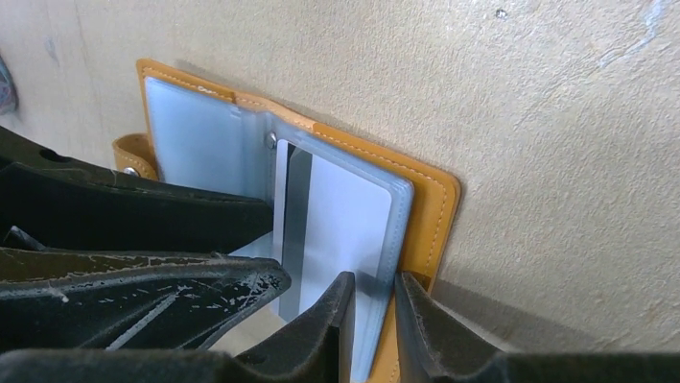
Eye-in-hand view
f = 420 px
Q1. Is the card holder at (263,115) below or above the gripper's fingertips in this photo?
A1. Above.

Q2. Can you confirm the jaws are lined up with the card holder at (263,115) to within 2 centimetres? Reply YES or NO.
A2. NO.

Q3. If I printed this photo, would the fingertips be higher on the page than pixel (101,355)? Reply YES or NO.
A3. YES.

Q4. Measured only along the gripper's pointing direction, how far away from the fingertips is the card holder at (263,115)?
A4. 5.6 centimetres.

